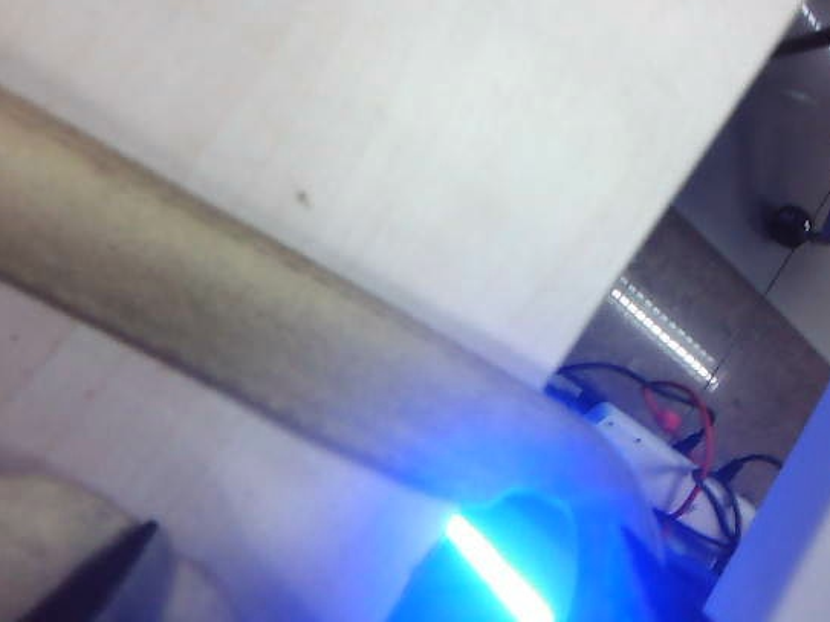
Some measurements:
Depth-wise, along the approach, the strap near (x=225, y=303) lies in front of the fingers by 3.5cm.
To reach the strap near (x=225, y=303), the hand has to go left.
